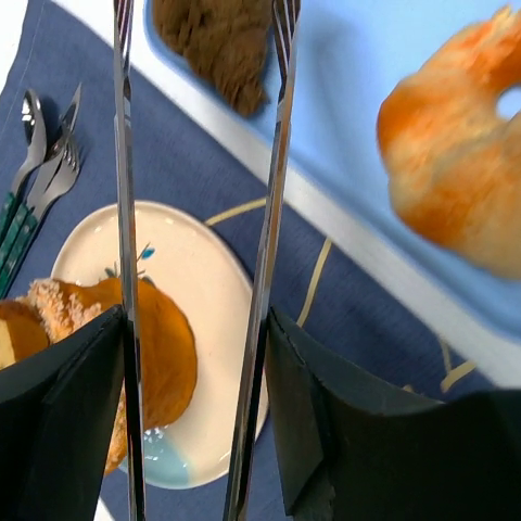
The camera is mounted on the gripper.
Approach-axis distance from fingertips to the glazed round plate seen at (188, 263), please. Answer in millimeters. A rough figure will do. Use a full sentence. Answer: The along-axis distance from the fingertips to the glazed round plate seen at (188, 263) works out to 100 millimetres.
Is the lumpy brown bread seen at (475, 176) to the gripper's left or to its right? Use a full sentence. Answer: For alignment with the lumpy brown bread seen at (475, 176), the direction of travel is right.
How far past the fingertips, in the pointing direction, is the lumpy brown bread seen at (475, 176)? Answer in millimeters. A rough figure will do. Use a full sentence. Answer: The approach depth from the fingertips to the lumpy brown bread seen at (475, 176) is about 45 millimetres.
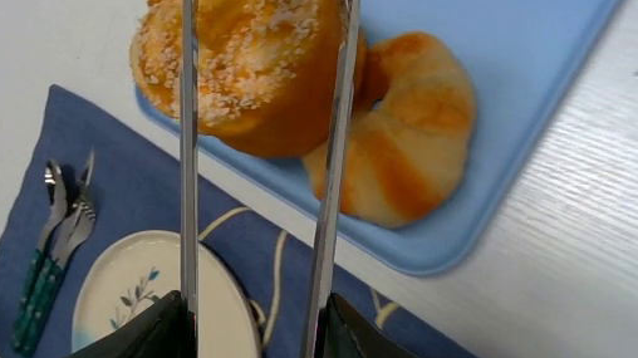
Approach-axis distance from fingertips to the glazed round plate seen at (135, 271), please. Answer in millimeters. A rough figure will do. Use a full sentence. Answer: The along-axis distance from the fingertips to the glazed round plate seen at (135, 271) works out to 167 millimetres.
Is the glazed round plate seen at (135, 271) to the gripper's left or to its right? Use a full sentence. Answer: For alignment with the glazed round plate seen at (135, 271), the direction of travel is left.
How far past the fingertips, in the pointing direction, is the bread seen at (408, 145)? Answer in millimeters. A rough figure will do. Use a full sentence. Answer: The approach depth from the fingertips to the bread seen at (408, 145) is about 119 millimetres.
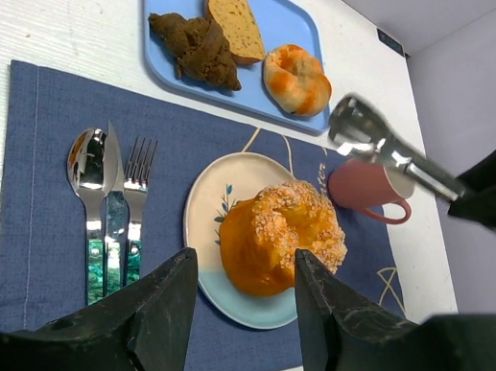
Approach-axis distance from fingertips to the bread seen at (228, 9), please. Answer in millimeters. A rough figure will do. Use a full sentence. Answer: The along-axis distance from the fingertips to the bread seen at (228, 9) works out to 424 millimetres.
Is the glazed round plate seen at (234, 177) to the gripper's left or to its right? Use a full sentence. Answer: For alignment with the glazed round plate seen at (234, 177), the direction of travel is left.
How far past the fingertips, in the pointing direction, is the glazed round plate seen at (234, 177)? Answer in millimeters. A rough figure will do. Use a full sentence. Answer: The approach depth from the fingertips to the glazed round plate seen at (234, 177) is about 234 millimetres.
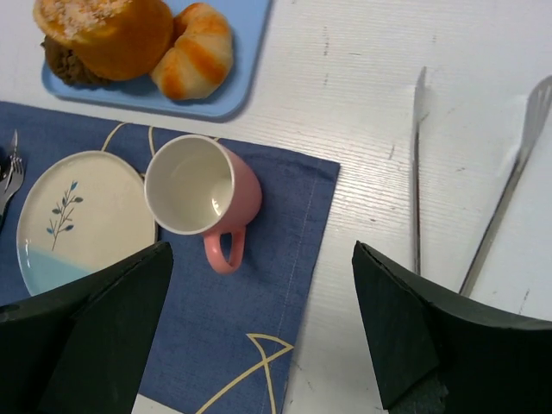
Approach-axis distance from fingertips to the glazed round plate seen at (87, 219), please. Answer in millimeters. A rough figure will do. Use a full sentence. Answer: The along-axis distance from the fingertips to the glazed round plate seen at (87, 219) works out to 172 millimetres.
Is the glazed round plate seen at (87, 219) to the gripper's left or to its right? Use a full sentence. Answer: For alignment with the glazed round plate seen at (87, 219), the direction of travel is left.
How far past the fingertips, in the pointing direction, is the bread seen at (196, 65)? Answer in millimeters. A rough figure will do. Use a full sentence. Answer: The approach depth from the fingertips to the bread seen at (196, 65) is about 254 millimetres.
